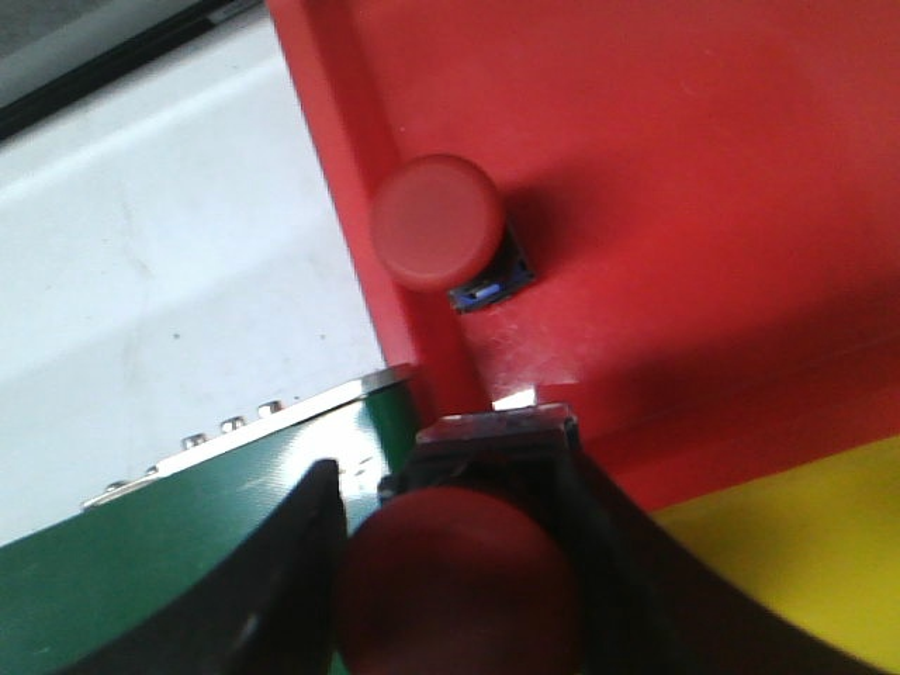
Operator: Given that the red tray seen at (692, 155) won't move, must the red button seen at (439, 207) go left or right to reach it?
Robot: right
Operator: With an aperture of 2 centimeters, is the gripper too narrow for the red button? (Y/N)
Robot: Y
